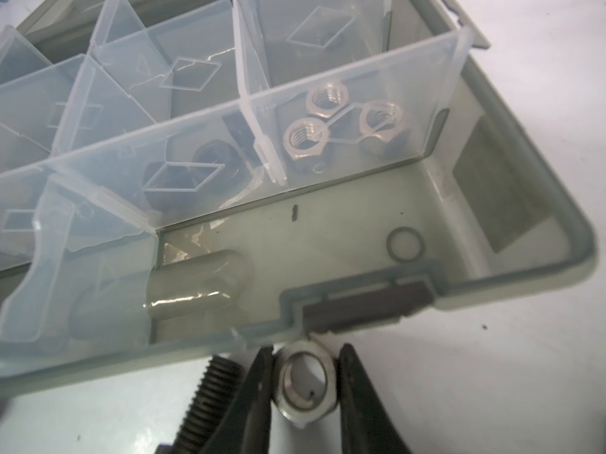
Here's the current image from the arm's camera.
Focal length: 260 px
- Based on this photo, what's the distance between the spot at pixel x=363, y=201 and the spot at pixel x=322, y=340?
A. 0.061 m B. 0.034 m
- A
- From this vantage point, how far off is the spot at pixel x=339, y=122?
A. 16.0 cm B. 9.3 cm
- B
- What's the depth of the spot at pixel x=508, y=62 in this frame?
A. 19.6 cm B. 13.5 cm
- B
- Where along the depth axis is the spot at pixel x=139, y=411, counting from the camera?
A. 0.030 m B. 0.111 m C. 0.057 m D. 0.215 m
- B
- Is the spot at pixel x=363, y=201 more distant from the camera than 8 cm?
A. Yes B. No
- A
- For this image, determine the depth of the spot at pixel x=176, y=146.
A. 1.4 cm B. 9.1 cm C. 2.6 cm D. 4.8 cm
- B
